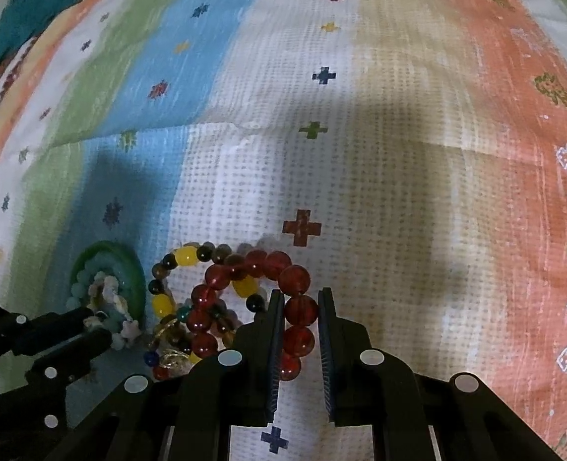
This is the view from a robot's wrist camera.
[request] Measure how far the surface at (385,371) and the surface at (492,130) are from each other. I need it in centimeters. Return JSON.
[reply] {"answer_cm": 16.8}
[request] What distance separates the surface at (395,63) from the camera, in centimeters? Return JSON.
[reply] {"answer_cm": 18.1}
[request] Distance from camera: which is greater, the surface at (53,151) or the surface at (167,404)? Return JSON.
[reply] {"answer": "surface at (53,151)"}
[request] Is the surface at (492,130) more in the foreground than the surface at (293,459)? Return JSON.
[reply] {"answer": false}
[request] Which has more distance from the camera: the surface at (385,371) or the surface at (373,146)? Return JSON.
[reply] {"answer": "surface at (373,146)"}
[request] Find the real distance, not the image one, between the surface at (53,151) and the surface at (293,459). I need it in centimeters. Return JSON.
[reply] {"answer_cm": 32.6}
